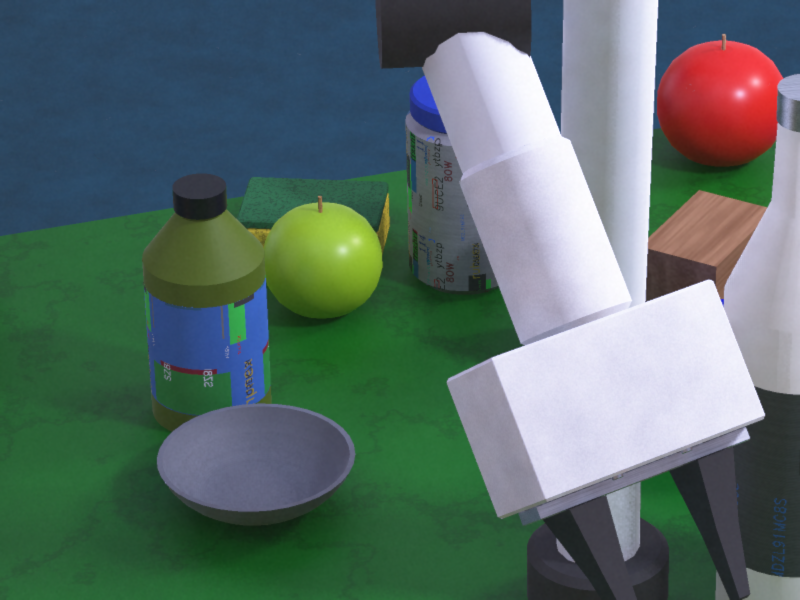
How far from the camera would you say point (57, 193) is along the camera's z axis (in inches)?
161.20

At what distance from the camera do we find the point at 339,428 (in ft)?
6.406

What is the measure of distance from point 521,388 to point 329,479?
54.2 cm

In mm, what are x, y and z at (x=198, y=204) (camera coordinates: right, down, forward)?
(-111, -53, 1942)

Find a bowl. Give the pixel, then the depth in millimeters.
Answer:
[256, 462], 1966 millimeters

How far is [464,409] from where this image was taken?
1440 millimetres

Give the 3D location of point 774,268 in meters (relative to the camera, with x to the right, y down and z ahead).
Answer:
(0.184, -0.015, 1.724)

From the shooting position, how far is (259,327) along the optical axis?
1.981 metres

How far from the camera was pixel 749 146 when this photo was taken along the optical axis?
2.229 metres

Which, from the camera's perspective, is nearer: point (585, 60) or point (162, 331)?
point (585, 60)

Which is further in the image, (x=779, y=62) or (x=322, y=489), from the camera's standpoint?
(x=779, y=62)

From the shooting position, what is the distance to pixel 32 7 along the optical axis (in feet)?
14.859

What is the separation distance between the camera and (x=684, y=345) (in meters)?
1.439

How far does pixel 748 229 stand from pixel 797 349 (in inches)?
14.56

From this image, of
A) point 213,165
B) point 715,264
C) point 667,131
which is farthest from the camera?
point 213,165

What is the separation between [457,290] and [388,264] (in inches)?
2.41

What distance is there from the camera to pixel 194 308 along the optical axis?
195.4 cm

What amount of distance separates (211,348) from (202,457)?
0.201 ft
